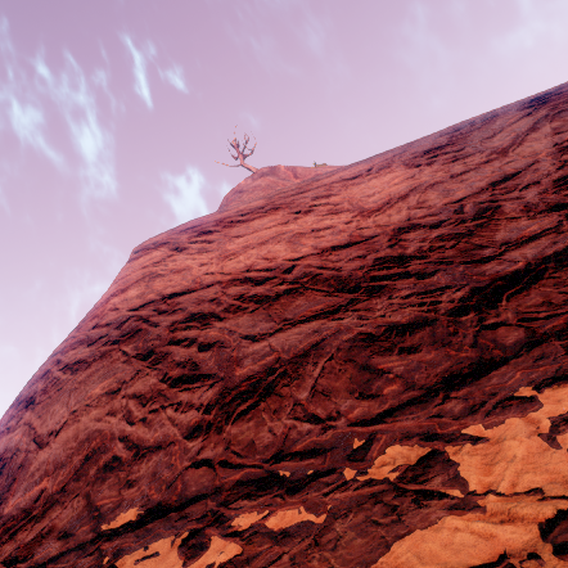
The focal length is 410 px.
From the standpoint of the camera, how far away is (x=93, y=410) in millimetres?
5412

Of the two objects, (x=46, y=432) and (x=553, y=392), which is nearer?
(x=553, y=392)

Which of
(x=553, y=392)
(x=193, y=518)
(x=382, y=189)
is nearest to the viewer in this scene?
(x=553, y=392)

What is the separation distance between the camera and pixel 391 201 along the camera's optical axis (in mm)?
8451

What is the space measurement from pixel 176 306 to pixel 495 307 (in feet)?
16.8

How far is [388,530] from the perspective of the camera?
6.48ft

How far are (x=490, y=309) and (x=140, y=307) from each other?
6038 mm

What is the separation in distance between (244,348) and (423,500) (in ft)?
10.9

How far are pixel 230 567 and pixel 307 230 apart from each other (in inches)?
272

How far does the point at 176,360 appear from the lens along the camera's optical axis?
5.52 meters

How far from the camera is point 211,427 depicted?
166 inches

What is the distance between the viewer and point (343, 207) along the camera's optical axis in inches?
361

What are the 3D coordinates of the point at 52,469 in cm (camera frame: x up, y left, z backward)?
(-220, 270, -497)

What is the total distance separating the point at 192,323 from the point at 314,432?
135 inches

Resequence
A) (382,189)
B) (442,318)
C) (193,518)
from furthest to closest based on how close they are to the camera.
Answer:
(382,189) → (442,318) → (193,518)

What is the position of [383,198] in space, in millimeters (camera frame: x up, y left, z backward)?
(1790, -2136, -8730)

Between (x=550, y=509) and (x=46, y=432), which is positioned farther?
(x=46, y=432)

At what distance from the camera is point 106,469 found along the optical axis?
14.7 ft

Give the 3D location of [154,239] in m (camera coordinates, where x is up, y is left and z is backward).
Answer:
(1.23, 3.68, -12.51)

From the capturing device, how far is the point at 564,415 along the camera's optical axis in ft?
7.23

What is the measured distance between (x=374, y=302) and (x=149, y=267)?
627 centimetres

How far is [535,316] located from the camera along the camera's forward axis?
3.45 meters

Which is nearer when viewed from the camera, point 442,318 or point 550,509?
point 550,509
